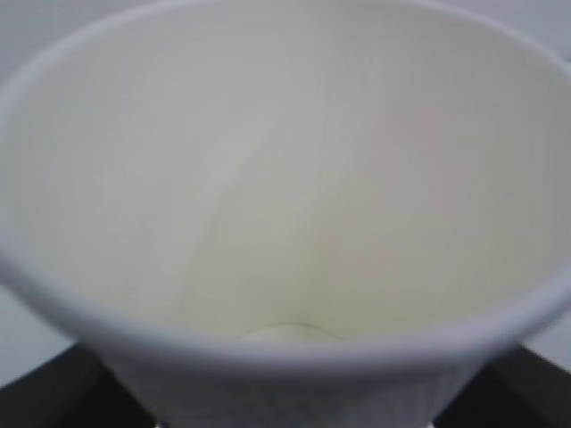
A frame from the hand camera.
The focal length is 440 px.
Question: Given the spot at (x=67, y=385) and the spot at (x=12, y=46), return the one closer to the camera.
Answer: the spot at (x=67, y=385)

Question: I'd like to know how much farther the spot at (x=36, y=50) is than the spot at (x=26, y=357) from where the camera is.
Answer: 15.6 centimeters

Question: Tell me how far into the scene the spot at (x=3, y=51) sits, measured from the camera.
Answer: 36.7 centimeters

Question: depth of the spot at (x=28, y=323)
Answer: 21.0 centimeters

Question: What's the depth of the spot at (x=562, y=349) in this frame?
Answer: 25.9 centimeters

